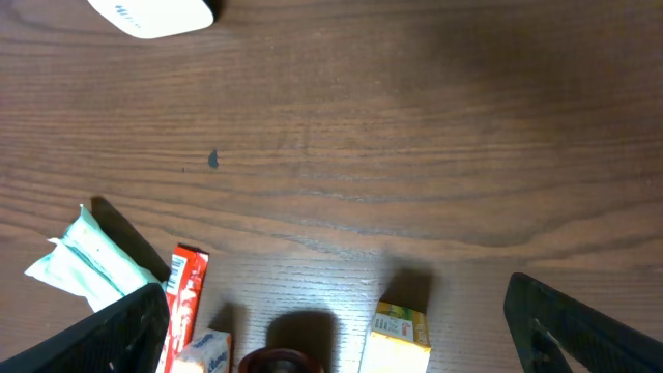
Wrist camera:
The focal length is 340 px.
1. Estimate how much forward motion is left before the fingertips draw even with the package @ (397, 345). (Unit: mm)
77 mm.
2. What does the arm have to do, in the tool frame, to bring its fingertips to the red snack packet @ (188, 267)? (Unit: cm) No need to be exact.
13 cm left, then 12 cm down, then 17 cm forward.
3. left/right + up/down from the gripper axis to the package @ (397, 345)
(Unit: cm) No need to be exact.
4 cm right, then 11 cm down.
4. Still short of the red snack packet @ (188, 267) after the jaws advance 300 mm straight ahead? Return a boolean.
False
